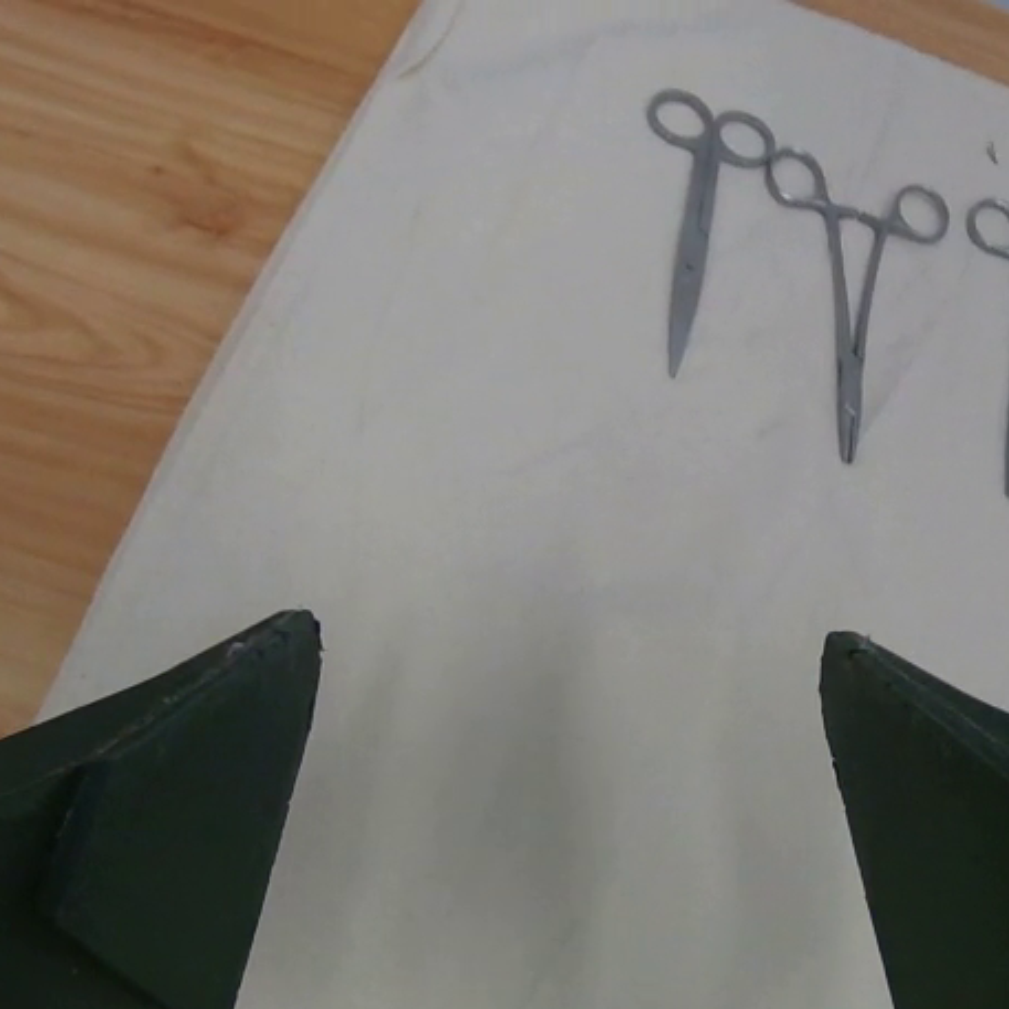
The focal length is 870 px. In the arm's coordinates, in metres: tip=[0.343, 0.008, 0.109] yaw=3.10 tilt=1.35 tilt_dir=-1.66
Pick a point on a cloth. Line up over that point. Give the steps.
Cloth: at (581, 564)
Spot straight below the gripper: (505, 759)
Offset right in the image ≈ 0.020 m
Offset up in the image ≈ 0.059 m
Image right, in the arm's axes = (cos(yaw), sin(yaw)) = (cos(3.10), sin(3.10)) = (-0.999, 0.042)
Image up, in the arm's axes = (-sin(yaw), cos(yaw)) = (-0.042, -0.999)
Move = offset right × image right + offset up × image up = 0.020 × (-0.999, 0.042) + 0.059 × (-0.042, -0.999) = (-0.022, -0.058) m
Goal = tip + move = (0.343, 0.008) + (-0.022, -0.058) = (0.321, -0.050) m
Length of the move = √((-0.022)² + (-0.058)²) = 0.062 m
Lined up already (within 0.02 m)? 0.062 ≥ 0.02, so no
